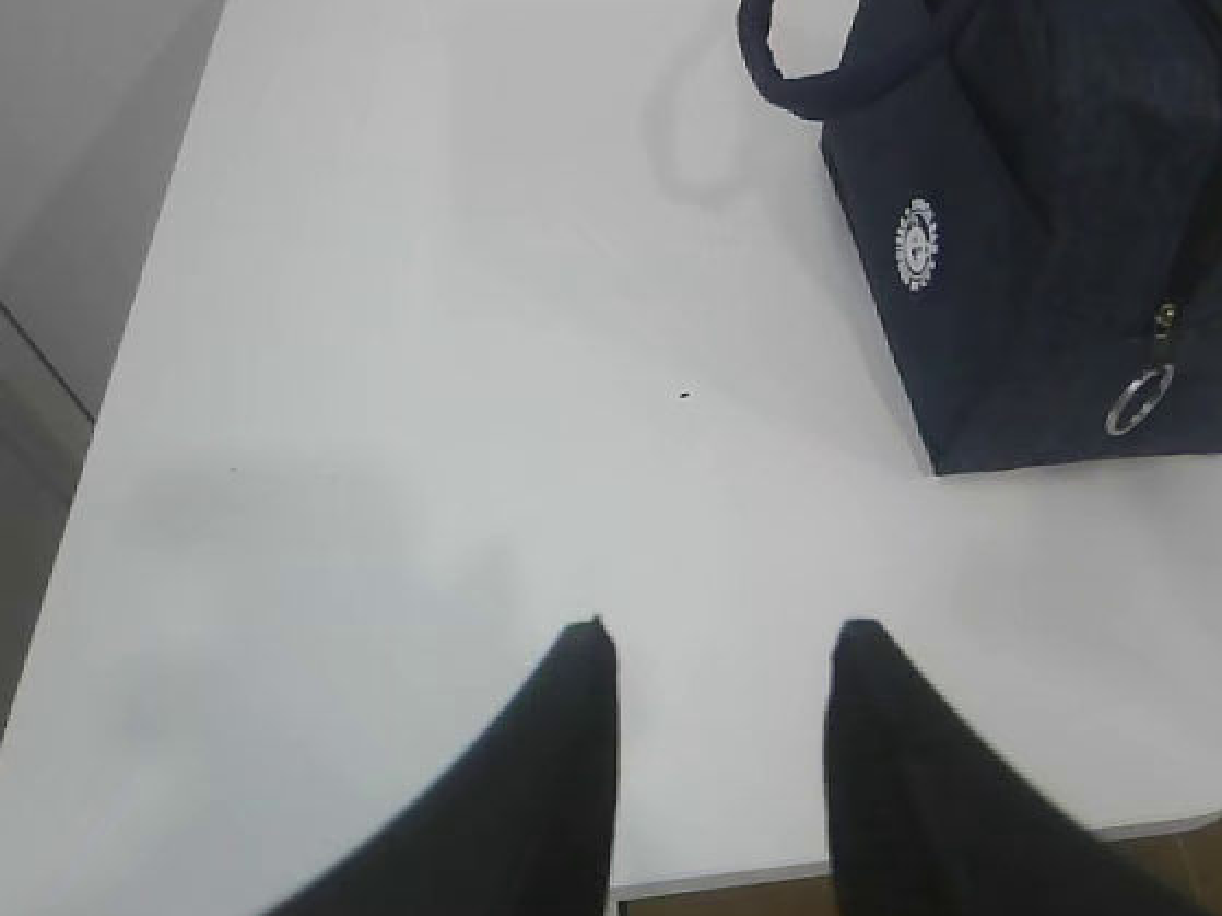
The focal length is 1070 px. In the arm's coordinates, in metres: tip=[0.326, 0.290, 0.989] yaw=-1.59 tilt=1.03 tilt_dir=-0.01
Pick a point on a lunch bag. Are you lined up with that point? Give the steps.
Lunch bag: pixel (1050, 213)
Spot straight below the gripper: below the image
Offset right in the image ≈ 0.094 m
Offset up in the image ≈ 0.190 m
Image right, in the arm's axes = (cos(yaw), sin(yaw)) = (cos(-1.59), sin(-1.59)) = (-0.019, -1.000)
Image up, in the arm's axes = (-sin(yaw), cos(yaw)) = (1.000, -0.019)
Move = offset right * image right + offset up * image up = 0.094 * (-0.019, -1.000) + 0.190 * (1.000, -0.019) = (0.188, -0.098) m
Target = tip + move = (0.326, 0.290) + (0.188, -0.098) = (0.514, 0.192) m
Length of the move = sqrt(0.188^2 + (-0.098)^2) = 0.212 m
Lined up (within 0.02 m)? 0.212 >= 0.02, so no
